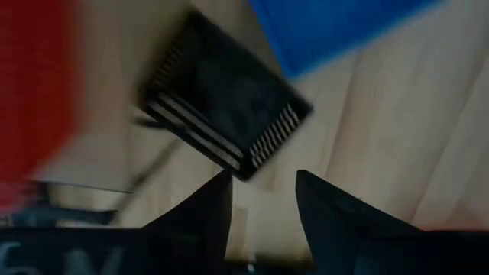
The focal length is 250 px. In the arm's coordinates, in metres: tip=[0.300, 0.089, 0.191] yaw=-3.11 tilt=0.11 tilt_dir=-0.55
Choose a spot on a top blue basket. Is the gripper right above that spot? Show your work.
Top blue basket: at (315, 27)
Where the gripper would land: (270, 109)
Offset right in the picture ≈ 0.045 m
Offset up in the picture ≈ 0.091 m
Picture right, in the arm's axes = (cos(yaw), sin(yaw)) = (cos(-3.11), sin(-3.11)) = (-1.000, -0.032)
Picture up, in the arm's axes = (-sin(yaw), cos(yaw)) = (0.032, -1.000)
Move = offset right * picture right + offset up * picture up = 0.045 * (-1.000, -0.032) + 0.091 * (0.032, -1.000) = (-0.042, -0.092) m
New position = tip + move = (0.300, 0.089) + (-0.042, -0.092) = (0.258, -0.003) m
Distance to move = sqrt((-0.042)^2 + (-0.092)^2) = 0.101 m
Lined up (within 0.02 m)? 0.101 >= 0.02, so no
